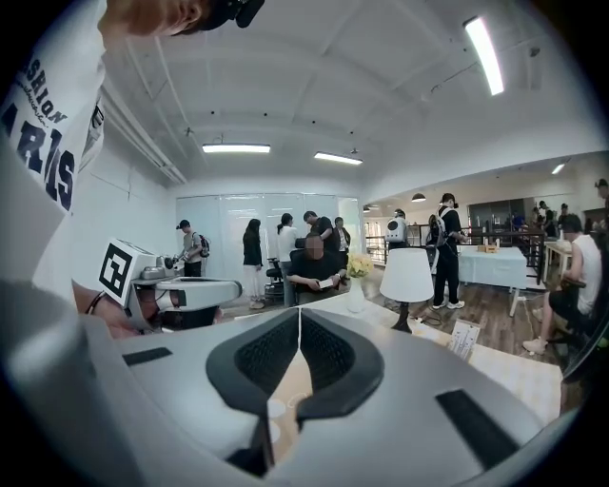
Prompt: Find which of pixel (259, 299) and pixel (273, 284) lies farther from the camera.
Response: pixel (273, 284)

Prompt: Where along the depth axis is pixel (297, 146), counting from the camera, in m?
Response: 3.41

Prompt: What's the depth to pixel (257, 217), in m?
Response: 3.50

Prompt: How far into the scene is pixel (190, 214), counting from the camera, in m?
Response: 2.93

Prompt: Pixel (274, 253) is how far from pixel (273, 284), in m?
Response: 0.82

Prompt: Depth to pixel (274, 253), please. Answer in m.
Response: 3.64

Prompt: Pixel (427, 182) — depth, in m?
Response: 2.58

